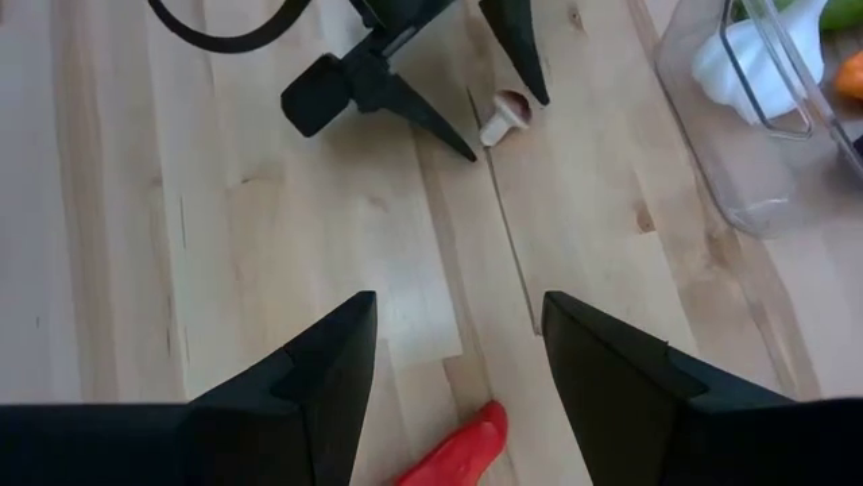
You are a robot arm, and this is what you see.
Query: Tell me the horizontal and vertical moves to align the end effector with the mushroom @ [506, 115]. (Unit: centimetres) Count left and up as positive.
Result: -3.5, 3.4
Query: Tell me the gap between the fingertips and the red chili @ [452, 452]. (Unit: centimetres)
Result: 14.9
Query: Tell me how much farther the gripper must advance to line up with the mushroom @ [506, 115]. (Unit: centimetres)
Result: 17.9
